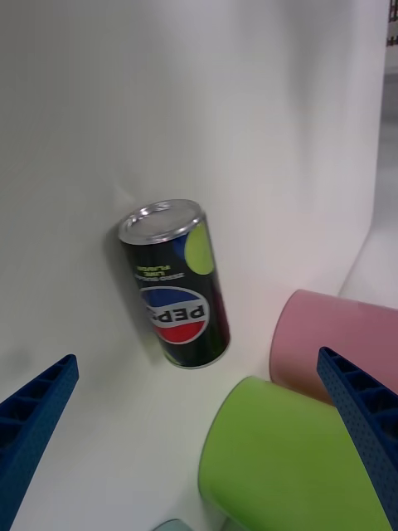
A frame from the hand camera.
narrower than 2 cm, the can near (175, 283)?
no
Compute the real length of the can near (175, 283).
11.5 cm
